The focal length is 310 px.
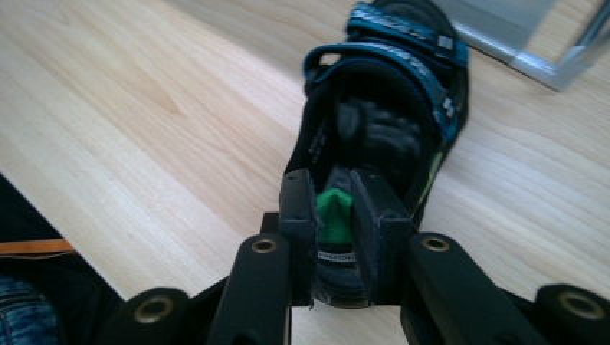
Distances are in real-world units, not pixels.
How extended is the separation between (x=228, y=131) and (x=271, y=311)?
187mm

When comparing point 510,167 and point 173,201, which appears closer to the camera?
point 510,167

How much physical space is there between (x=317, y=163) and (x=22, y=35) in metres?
0.31

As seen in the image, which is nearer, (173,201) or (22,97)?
(173,201)

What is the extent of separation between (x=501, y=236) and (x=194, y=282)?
0.630 ft

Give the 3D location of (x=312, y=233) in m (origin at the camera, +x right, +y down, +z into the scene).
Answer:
(0.002, 0.015, 0.075)

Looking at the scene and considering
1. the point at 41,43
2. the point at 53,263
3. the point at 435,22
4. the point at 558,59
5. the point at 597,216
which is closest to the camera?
the point at 435,22

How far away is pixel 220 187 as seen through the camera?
216mm

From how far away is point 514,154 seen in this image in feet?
0.64

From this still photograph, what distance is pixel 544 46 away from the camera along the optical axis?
208 mm

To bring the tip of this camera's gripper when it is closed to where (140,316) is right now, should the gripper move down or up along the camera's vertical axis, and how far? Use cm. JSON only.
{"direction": "down", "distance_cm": 1.9}

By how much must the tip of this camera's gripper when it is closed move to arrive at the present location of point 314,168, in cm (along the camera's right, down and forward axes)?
(-0.4, -0.8, 2.6)

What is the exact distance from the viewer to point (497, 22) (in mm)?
215

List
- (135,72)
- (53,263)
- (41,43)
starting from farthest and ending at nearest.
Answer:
(53,263)
(41,43)
(135,72)

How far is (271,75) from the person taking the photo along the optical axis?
0.23 metres

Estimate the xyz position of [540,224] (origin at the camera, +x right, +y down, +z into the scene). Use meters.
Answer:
(0.139, 0.031, 0.183)

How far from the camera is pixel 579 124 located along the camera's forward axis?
0.19 metres

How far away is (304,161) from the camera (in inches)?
5.22

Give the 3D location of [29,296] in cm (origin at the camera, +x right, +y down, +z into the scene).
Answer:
(-24.0, 10.9, 27.1)

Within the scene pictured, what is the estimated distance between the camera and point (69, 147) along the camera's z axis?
0.24 meters

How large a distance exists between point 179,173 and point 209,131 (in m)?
0.04

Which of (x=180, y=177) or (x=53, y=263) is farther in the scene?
(x=53, y=263)

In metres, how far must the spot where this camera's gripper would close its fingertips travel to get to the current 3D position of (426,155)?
0.04

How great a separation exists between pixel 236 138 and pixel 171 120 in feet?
0.18

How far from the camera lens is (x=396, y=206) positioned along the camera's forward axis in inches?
3.11

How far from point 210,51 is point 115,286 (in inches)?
7.23

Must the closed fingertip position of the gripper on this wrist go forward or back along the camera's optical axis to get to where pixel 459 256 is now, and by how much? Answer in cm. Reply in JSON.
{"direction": "back", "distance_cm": 4.6}
